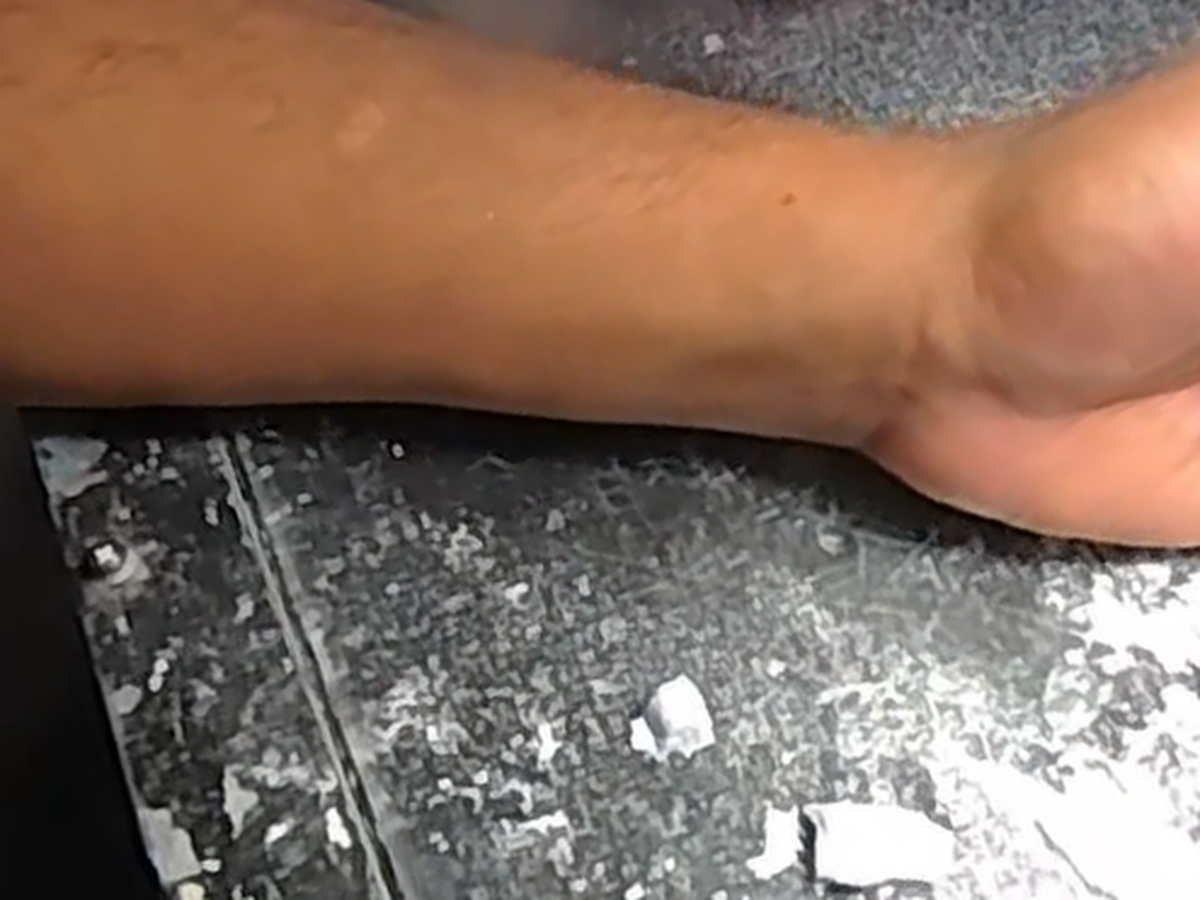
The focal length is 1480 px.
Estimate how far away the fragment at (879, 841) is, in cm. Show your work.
Endpoints: (809, 845), (955, 845)
True size ≈ 2.3 cm
Size in the image = 955 - 809 = 146 px
Depth = focal length · true size / size in the image = 1480 · 2.3 / 146 = 23.3 cm
